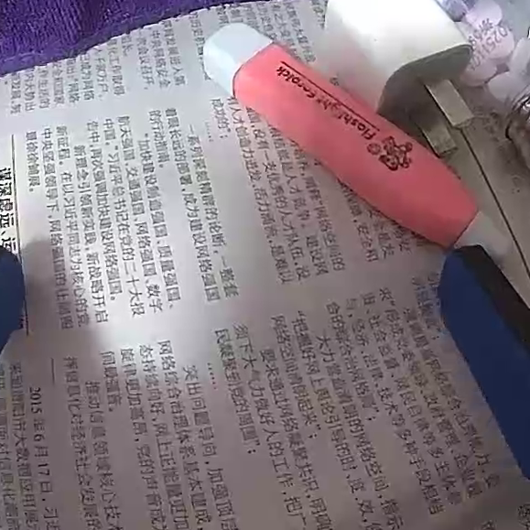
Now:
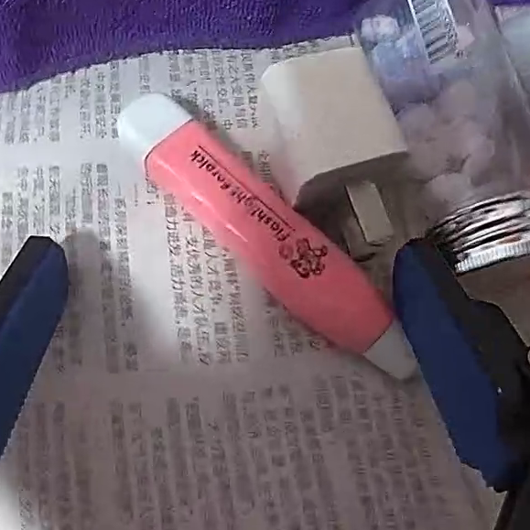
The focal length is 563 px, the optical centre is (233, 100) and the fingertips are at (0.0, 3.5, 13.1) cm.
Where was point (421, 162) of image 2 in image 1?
[475, 68]
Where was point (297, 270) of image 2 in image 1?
[387, 164]
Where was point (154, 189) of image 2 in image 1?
[228, 122]
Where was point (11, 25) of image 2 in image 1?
out of view
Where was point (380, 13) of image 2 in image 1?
out of view
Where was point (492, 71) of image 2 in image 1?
out of view
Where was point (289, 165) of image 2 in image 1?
[369, 69]
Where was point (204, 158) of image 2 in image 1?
[289, 72]
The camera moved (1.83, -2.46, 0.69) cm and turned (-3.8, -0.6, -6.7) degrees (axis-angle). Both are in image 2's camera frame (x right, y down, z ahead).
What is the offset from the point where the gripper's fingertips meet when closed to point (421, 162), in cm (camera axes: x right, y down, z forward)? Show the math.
Same point in image 1: (475, 68)
Lens distortion: large, but it mostly cancels out here
Corrected for the turn = (475, 68) rotated by (3.8, 0.6, 6.7) degrees = (487, 59)
Parallax in y = 59 - 162 = -103 px
Pixels from centre = 59 - 100 = -41 px
Depth = (focal length × move down - pixels from centre × move ahead) / parallax = (563 × (-2.46) - (-41) × 0.69) / (-103) = (-1384.98 - (-28.29)) / (-103) = -1356.69 / (-103) = 13.2 cm
Right of the camera ≈ 4.6 cm
Down from the camera ≈ 1.5 cm
Offset = (right, down, depth) - fingertips = (4.6, 1.5, 13.2) - (0.0, 3.5, 13.1) = (4.6, -2.0, 0.1) cm
Between the fingers? no
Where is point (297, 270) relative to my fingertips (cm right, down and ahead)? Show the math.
Same point in image 1: (387, 164)
Lens distortion: small
Corrected for the turn = (387, 164) rotated by (3.8, 0.6, 6.7) degrees = (386, 144)
Parallax in y = 144 - 270 = -126 px
Pixels from centre = 144 - 100 = 44 px
Depth = (focal length × move down - pixels from centre × move ahead) / parallax = (563 × (-2.46) - 44 × 0.69) / (-126) = (-1384.98 - 30.36) / (-126) = -1415.34 / (-126) = 11.2 cm
Right of the camera = (x - centre x) × depth / focal length = (297 - 233) × 11.2 / 563 = 1.3 cm
Down from the camera = (y - centre y) × depth / focal length = (270 - 100) × 11.2 / 563 = 3.4 cm
Offset = (right, down, depth) - fingertips = (1.3, 3.4, 11.2) - (0.0, 3.5, 13.1) = (1.3, -0.1, -1.9) cm
Between the fingers? yes
